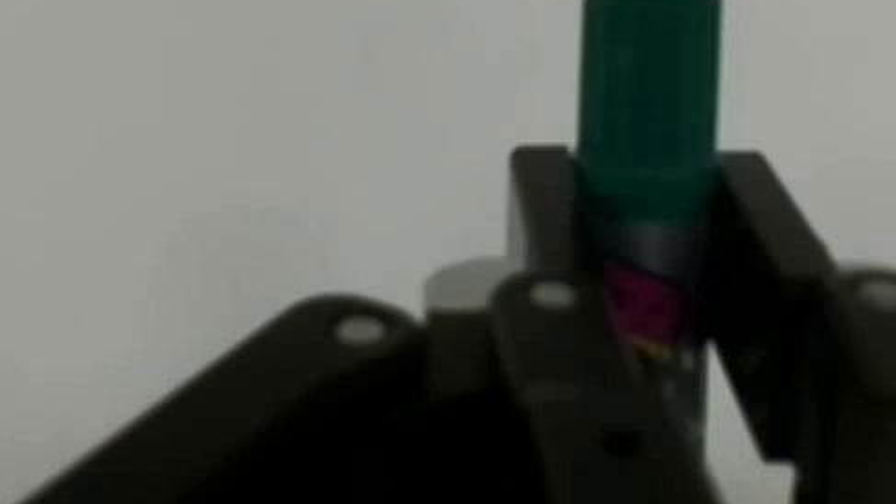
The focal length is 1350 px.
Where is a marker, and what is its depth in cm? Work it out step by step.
Position in the image: (655, 8)
Opposite edges: (581, 173), (715, 180)
Apparent size = √((715 − 581)² + (180 − 173)²) = 134 px
Actual size ≈ 1.6 cm
Distance = focal length × actual size ÷ apparent size = 1350 × 1.6 ÷ 134 = 16.1 cm
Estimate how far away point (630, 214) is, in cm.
15.9
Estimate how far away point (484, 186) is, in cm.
30.2
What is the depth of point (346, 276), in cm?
29.9
